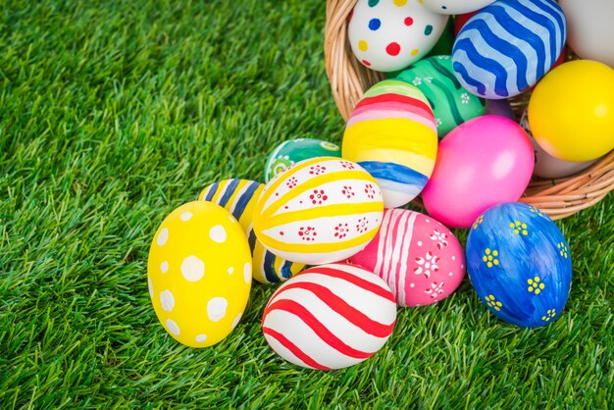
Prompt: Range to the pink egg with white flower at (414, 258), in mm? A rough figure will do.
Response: 434

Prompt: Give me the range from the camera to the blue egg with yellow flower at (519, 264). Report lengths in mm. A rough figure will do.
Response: 422

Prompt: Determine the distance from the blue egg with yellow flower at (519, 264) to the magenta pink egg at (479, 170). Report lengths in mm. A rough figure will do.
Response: 49

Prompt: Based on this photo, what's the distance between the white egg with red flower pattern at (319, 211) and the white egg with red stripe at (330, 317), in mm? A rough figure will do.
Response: 42

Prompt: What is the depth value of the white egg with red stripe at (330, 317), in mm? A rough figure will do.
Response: 407

